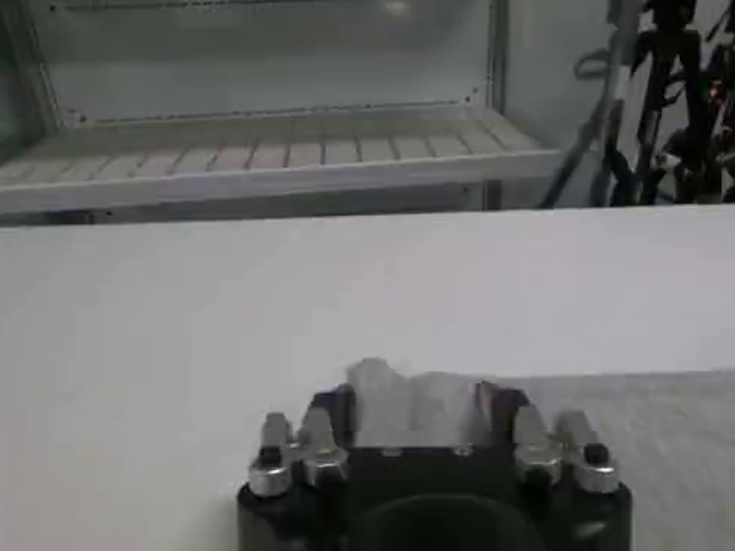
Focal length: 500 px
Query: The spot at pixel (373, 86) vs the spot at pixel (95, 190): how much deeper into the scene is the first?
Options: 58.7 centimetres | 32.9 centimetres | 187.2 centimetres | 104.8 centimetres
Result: 32.9 centimetres
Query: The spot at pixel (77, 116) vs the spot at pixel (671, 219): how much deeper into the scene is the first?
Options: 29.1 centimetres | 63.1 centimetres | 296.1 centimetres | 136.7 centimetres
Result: 63.1 centimetres
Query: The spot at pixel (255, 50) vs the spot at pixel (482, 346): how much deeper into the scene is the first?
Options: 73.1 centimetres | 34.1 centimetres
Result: 73.1 centimetres
